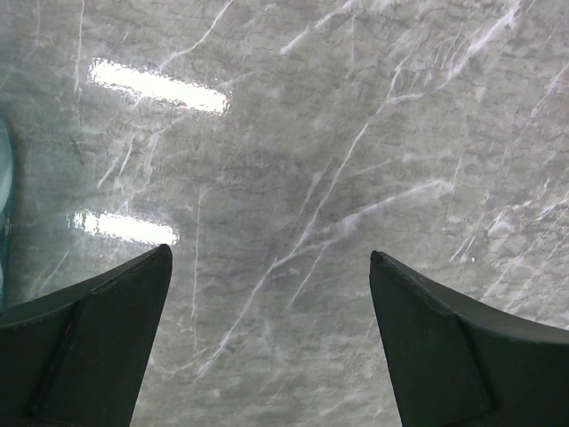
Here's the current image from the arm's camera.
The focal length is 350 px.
> how far is the spot at pixel x=52, y=364 from the spot at pixel x=164, y=96 in real life
1: 186 mm
2: 40 mm
3: 111 mm
4: 67 mm
1: 186 mm
> Which is more close to camera, the spot at pixel x=164, y=96 or the spot at pixel x=536, y=90?
1: the spot at pixel x=164, y=96
2: the spot at pixel x=536, y=90
1: the spot at pixel x=164, y=96
> Depth of the spot at pixel x=30, y=34 from the viewer?
1: 117 mm
2: 350 mm
3: 605 mm
4: 202 mm
4: 202 mm
> Would the spot at pixel x=135, y=96 be farther from the viewpoint than the spot at pixel x=52, y=364?
1: No
2: Yes
2: Yes
> Tell me the distance from the viewpoint to the spot at pixel x=452, y=403.
1: 166 mm
2: 36 mm
3: 360 mm
4: 77 mm
4: 77 mm
> Camera-to-spot at pixel x=316, y=163 range?
1: 252 mm
2: 55 mm
3: 118 mm
4: 537 mm
1: 252 mm
> Give an estimate of the distance between the spot at pixel x=536, y=90 and the spot at pixel x=135, y=96.
1: 300 mm
2: 573 mm
3: 1095 mm
1: 300 mm
